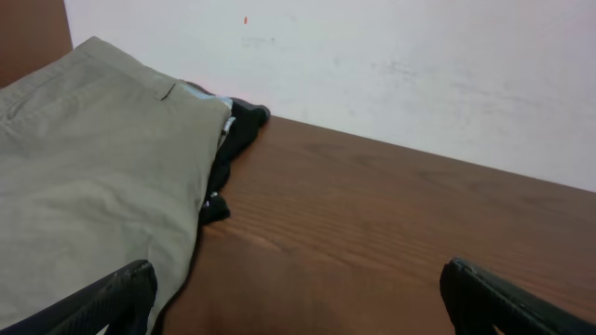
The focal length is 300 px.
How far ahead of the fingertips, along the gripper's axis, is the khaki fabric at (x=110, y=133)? About 26.2 cm.
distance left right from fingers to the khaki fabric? Left: 22.3 cm.
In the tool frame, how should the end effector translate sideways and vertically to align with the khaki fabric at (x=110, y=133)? Left: 22.3 cm, then down: 4.6 cm.
